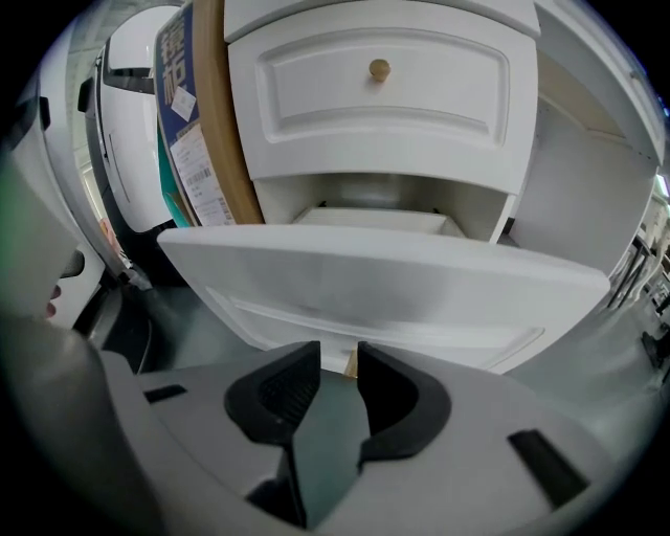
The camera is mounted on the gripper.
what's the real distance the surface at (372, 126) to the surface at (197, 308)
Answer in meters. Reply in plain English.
The distance separating the surface at (372, 126) and the surface at (197, 308) is roughly 0.635 meters.
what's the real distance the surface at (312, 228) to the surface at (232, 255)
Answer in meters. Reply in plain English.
The distance separating the surface at (312, 228) and the surface at (232, 255) is roughly 0.060 meters.
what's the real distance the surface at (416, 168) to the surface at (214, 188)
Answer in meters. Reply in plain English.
The distance separating the surface at (416, 168) and the surface at (214, 188) is roughly 0.294 meters.
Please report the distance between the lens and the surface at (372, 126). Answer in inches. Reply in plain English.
In camera coordinates, the surface at (372, 126) has a depth of 5.3 inches.
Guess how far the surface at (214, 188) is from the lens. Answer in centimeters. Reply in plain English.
The range from the camera to the surface at (214, 188) is 20.3 centimeters.
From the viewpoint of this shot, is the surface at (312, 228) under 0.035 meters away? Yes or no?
no
